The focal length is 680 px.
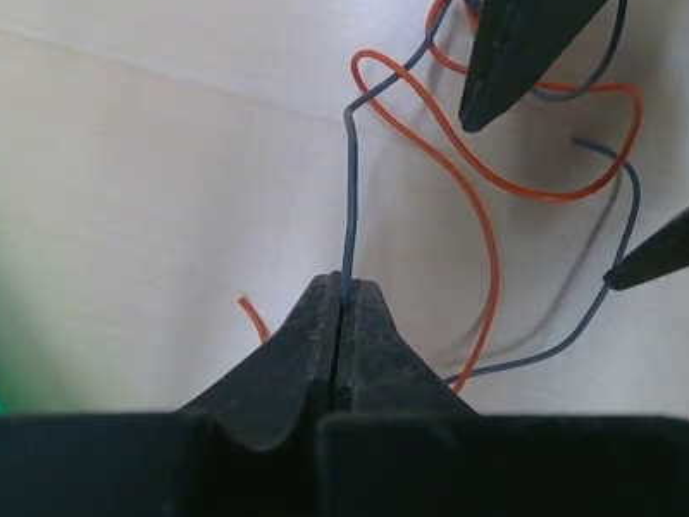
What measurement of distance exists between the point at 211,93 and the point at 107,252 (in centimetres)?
5.7

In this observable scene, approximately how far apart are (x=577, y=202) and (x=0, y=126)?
0.175 metres

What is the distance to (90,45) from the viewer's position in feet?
0.665

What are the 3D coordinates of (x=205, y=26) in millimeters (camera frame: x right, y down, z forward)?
(-41, -69, 199)

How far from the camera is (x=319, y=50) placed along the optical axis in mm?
195

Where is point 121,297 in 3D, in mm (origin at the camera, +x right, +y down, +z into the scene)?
(-67, 11, 207)

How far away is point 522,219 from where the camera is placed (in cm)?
19.3

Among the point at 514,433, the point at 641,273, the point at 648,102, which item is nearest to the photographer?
the point at 514,433

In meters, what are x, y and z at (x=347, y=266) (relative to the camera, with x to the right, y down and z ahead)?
(0.001, 0.002, 0.197)

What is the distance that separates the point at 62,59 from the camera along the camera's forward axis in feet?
0.669

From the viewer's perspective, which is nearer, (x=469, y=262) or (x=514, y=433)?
(x=514, y=433)

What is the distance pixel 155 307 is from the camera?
0.206 metres

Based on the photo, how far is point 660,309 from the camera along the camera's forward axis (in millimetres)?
190

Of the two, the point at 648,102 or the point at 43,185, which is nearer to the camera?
the point at 648,102

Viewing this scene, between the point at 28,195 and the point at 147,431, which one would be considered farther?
the point at 28,195

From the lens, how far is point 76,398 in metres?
0.211

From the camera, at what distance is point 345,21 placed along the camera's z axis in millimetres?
194

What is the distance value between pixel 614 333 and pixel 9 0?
0.206m

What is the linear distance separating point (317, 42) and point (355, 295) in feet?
0.318

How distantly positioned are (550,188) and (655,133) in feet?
0.111

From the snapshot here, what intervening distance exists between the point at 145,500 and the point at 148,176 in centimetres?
18.1

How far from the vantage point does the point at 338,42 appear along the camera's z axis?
0.639 feet

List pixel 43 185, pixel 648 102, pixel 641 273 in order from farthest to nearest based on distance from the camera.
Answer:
pixel 43 185 → pixel 648 102 → pixel 641 273
